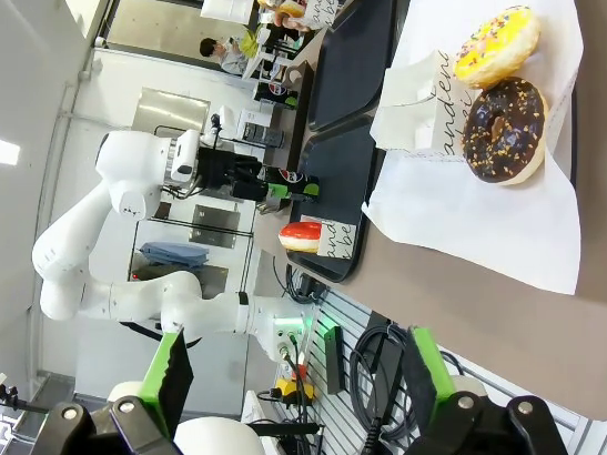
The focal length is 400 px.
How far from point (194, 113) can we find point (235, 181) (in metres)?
1.515

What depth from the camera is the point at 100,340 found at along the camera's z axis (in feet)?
6.025

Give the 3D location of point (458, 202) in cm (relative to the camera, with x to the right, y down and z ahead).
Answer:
(13.6, -2.2, 33.8)

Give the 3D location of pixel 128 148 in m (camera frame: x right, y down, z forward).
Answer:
(-0.274, -0.125, 0.586)

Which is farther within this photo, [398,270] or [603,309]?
[398,270]

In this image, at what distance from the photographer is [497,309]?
0.296 meters

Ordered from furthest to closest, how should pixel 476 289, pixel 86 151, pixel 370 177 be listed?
pixel 86 151 > pixel 370 177 > pixel 476 289

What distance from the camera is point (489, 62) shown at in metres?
0.262

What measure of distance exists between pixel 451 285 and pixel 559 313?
12.0cm

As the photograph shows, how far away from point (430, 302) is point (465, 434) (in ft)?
1.018

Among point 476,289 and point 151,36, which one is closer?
point 476,289

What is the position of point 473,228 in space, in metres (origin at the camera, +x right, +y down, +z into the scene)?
(0.143, 0.001, 0.320)

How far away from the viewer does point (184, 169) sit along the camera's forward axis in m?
0.584

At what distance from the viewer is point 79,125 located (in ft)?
6.046

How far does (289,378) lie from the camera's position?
77.8 centimetres

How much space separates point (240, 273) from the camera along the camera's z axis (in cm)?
163.3

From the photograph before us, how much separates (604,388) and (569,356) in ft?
0.123

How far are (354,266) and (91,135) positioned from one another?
185.9 cm

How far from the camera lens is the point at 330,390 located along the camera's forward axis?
2.222ft

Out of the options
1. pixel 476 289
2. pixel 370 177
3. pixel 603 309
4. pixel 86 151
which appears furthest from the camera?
pixel 86 151

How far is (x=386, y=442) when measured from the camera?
0.533 metres

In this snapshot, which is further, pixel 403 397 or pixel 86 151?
pixel 86 151

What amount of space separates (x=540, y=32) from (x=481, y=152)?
11.5 cm
